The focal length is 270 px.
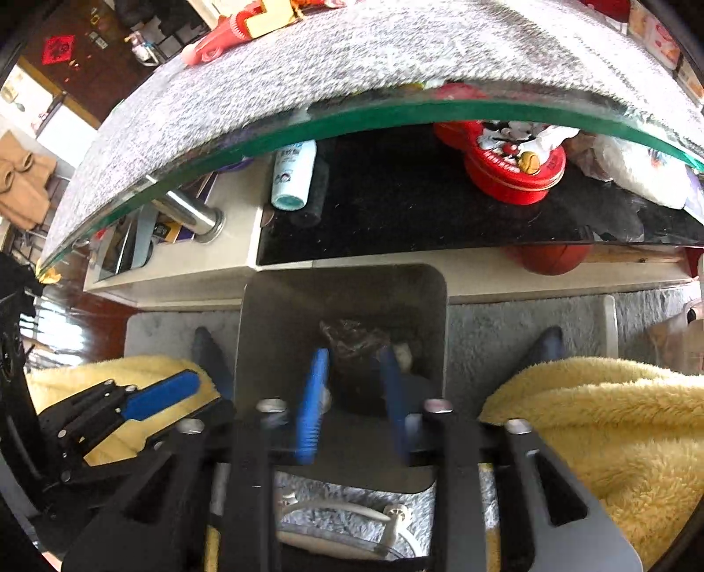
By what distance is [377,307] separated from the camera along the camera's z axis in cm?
22.1

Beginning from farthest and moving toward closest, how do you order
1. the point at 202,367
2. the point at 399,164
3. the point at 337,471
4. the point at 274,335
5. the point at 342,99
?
the point at 202,367, the point at 399,164, the point at 274,335, the point at 337,471, the point at 342,99

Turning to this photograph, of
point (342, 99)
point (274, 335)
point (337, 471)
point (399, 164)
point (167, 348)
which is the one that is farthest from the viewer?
point (167, 348)

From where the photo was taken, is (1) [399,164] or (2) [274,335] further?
(1) [399,164]

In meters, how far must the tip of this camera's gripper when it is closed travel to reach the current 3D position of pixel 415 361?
0.09

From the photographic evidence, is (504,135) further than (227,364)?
No

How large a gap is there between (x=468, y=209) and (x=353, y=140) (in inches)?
6.54

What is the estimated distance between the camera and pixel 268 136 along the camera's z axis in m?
0.09

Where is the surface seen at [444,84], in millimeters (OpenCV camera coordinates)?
(34, -74, 73)

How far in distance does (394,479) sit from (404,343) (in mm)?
115

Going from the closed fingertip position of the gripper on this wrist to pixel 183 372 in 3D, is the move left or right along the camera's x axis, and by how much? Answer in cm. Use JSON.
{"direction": "left", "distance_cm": 10.9}

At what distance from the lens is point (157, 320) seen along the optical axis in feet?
1.99

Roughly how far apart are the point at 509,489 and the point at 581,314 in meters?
0.47

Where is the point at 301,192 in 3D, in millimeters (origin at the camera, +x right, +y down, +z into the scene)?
(-51, -99, 263)

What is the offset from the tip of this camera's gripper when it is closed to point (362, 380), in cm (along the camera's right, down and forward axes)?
(0.8, 3.7, 8.1)

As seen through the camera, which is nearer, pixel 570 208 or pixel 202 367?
pixel 570 208

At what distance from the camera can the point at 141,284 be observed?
14.27 inches

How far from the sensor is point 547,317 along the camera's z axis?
0.37 meters

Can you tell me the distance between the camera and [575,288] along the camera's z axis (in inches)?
13.03

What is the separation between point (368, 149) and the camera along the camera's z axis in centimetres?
29.0

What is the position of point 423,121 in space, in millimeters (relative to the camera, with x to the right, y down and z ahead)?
(27, -62, 84)

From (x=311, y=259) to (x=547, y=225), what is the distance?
0.24 metres

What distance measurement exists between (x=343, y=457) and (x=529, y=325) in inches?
14.11

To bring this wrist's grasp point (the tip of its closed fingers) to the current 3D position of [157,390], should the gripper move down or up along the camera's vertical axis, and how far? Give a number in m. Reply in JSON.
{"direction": "down", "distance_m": 0.025}

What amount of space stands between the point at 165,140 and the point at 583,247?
408 millimetres

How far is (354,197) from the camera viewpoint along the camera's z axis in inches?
10.92

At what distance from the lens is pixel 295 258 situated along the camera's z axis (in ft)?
0.91
